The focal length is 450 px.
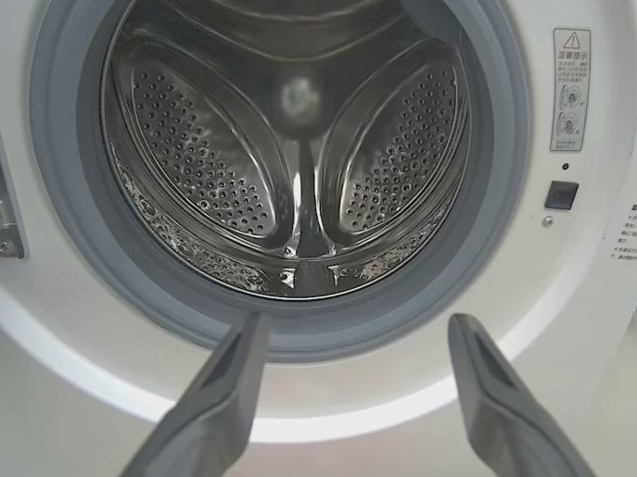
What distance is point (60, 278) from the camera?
13.93 inches

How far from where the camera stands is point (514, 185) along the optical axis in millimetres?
325

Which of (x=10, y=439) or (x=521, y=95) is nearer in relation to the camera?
(x=521, y=95)

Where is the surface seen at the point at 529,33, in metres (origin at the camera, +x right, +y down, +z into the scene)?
(0.136, -0.132, 0.289)

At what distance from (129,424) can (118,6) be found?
0.323 metres

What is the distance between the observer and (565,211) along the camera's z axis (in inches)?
13.17

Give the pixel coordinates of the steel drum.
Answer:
(292, 141)

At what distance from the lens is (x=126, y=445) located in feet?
1.334

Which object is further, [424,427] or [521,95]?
[424,427]

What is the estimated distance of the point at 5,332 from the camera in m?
0.351

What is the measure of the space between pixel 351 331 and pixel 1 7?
0.312 meters

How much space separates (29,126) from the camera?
308 millimetres

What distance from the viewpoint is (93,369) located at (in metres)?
0.374

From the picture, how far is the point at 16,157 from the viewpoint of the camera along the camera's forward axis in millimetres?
316

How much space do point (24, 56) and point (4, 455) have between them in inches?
13.47

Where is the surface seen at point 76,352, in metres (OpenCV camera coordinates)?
(-0.191, 0.091, 0.371)

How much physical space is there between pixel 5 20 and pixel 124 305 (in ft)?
0.651
